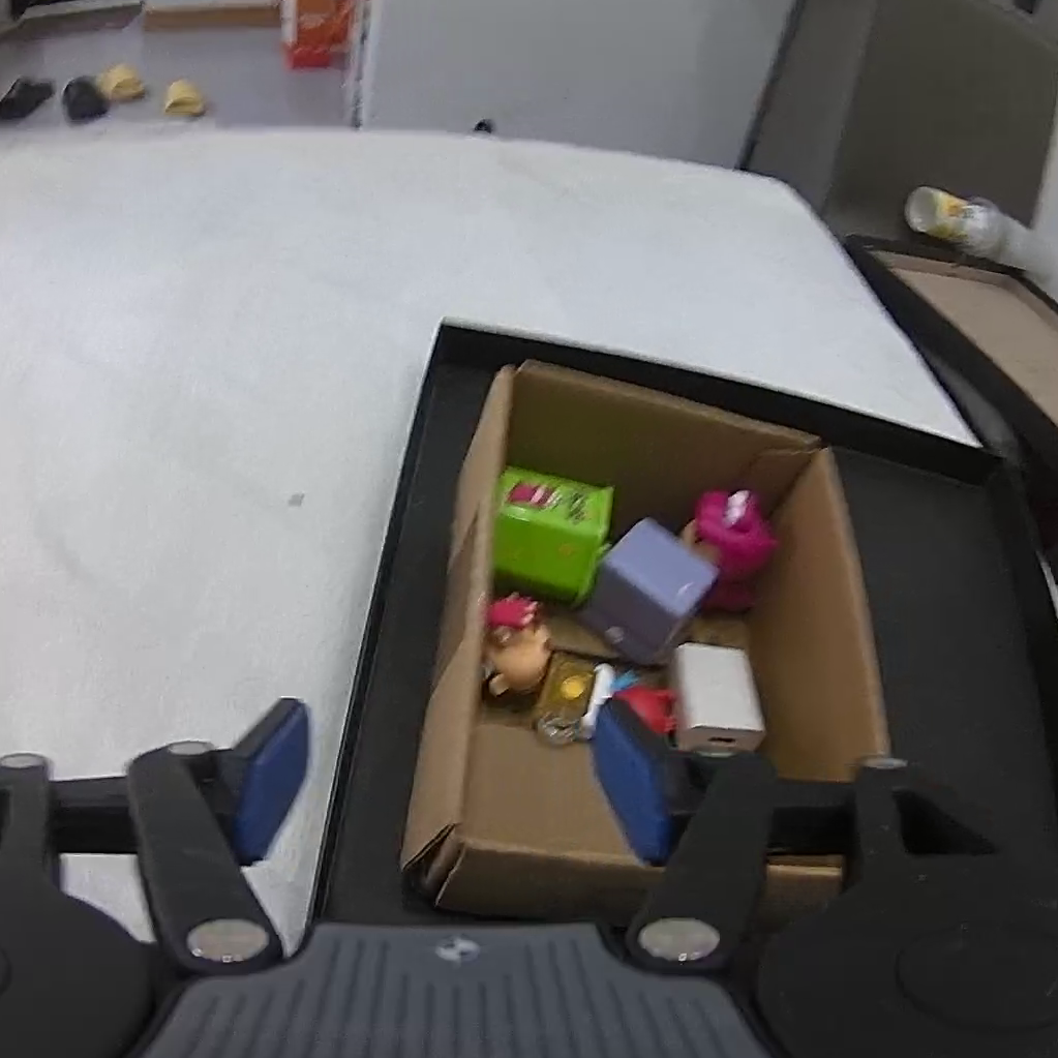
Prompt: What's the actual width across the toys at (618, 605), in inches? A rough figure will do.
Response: about 2 inches

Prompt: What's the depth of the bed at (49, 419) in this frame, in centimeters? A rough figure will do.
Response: about 40 centimeters

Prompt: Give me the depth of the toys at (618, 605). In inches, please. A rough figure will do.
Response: about 13 inches

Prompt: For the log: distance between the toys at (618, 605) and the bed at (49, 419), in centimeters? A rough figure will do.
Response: about 33 centimeters

